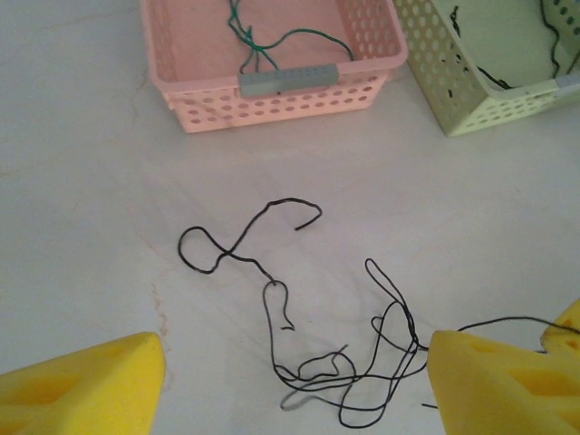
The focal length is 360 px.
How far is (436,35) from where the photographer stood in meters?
0.329

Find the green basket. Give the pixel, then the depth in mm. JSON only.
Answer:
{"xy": [490, 114], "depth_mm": 335}

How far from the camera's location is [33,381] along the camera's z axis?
69mm

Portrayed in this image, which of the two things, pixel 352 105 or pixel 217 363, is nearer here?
pixel 217 363

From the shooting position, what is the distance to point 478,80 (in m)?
0.294

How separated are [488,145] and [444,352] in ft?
1.137

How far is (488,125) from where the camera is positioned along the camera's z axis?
1.208ft

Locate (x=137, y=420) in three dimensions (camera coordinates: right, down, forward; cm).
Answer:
(-3.5, 4.6, 8.1)

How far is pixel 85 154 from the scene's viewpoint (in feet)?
1.095

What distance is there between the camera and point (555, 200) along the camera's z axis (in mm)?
354

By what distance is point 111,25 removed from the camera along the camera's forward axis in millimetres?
380

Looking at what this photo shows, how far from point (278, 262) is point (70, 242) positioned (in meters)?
0.183

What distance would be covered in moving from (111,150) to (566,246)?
0.446 meters

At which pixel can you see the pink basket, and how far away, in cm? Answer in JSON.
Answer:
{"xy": [272, 104], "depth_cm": 32.0}

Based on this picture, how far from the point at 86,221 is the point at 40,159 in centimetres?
7.9

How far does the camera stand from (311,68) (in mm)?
281

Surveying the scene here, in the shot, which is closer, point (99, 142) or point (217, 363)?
point (217, 363)

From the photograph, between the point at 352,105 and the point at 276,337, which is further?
the point at 352,105

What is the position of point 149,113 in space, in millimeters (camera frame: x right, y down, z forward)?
(-139, -102, 351)
